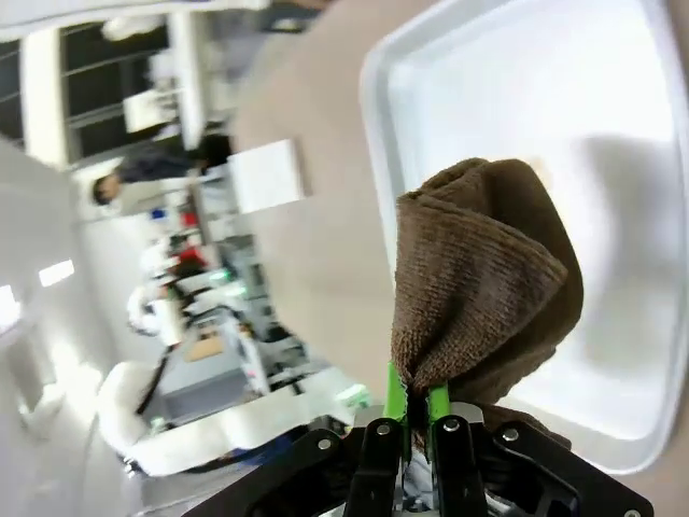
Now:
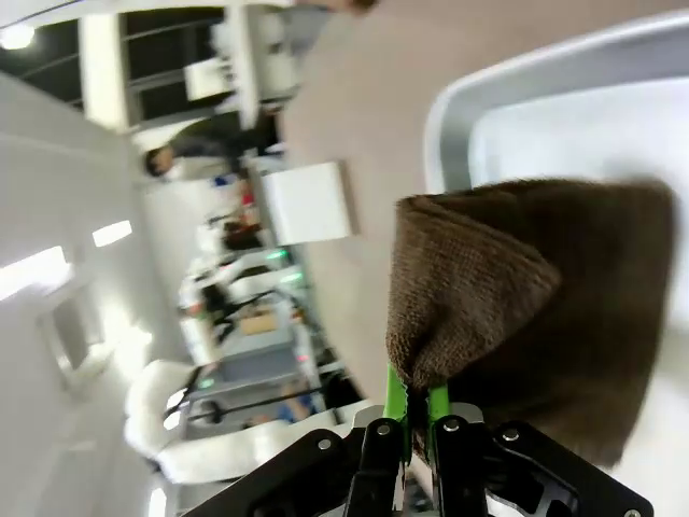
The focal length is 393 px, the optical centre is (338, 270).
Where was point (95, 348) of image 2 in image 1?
[49, 388]
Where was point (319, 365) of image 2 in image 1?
[269, 376]
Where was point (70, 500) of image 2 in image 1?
out of view
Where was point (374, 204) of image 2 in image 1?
[323, 162]
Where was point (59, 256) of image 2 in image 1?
[9, 296]
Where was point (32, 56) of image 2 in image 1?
out of view
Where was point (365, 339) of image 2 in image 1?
[321, 295]
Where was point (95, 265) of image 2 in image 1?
[43, 304]
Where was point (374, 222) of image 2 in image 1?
[323, 177]
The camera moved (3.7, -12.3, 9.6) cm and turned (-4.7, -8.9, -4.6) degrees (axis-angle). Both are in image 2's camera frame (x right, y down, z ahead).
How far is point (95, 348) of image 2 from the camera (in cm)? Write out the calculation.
Same point in image 1: (49, 388)
Lens distortion: too large to triangulate
Depth by eye ≈ 292.0 cm
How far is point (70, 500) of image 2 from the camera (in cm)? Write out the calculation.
Same point in image 1: out of view, so can't triangulate
Depth by eye ≈ 174.9 cm
